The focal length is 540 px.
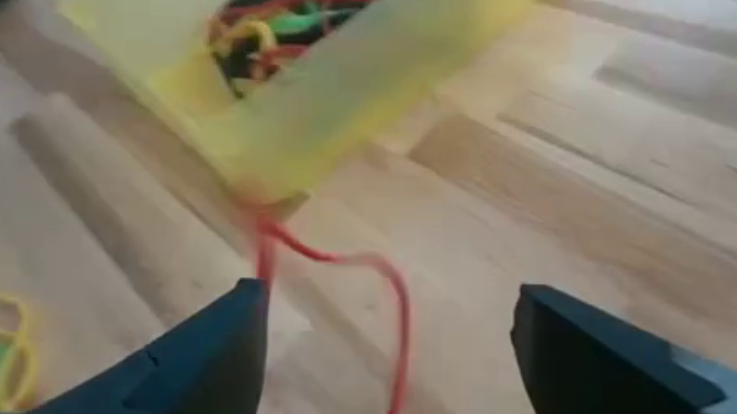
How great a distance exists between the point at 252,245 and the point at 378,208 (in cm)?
6.0

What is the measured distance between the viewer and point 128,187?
0.29 metres

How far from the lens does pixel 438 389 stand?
0.611 feet

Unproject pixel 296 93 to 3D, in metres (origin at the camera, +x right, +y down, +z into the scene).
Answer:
(-0.030, -0.047, 0.222)

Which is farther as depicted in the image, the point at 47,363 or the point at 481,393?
the point at 47,363

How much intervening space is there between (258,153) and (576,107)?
0.480 ft

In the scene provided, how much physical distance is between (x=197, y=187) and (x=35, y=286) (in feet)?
0.30

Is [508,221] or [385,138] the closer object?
[508,221]

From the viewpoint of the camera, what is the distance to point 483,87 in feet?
0.90

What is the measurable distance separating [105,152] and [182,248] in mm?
106

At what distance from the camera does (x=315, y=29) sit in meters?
0.30

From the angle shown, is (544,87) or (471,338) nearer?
(471,338)

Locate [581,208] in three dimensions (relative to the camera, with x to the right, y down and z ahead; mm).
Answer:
(84, 1, 218)

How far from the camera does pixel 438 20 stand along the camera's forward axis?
0.26 m

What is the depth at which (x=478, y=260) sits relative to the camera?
0.21 metres

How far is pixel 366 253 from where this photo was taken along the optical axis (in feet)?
0.75

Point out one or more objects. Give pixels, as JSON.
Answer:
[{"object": "red band", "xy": [376, 320]}]

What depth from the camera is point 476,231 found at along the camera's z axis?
223 millimetres
